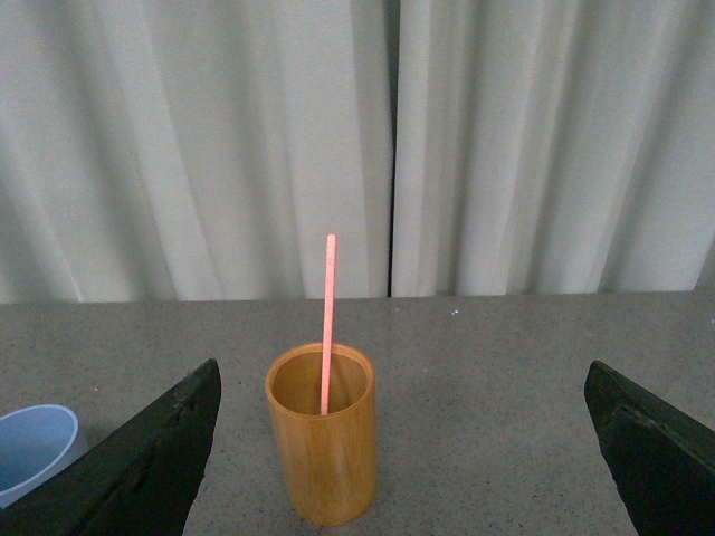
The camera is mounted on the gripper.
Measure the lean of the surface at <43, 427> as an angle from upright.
Around 14°
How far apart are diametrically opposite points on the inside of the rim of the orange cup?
Around 8 cm
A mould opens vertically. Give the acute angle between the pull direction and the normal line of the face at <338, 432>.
Around 90°
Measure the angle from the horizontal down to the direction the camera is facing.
Around 29°
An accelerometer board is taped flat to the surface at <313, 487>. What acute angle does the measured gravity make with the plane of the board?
Around 2°
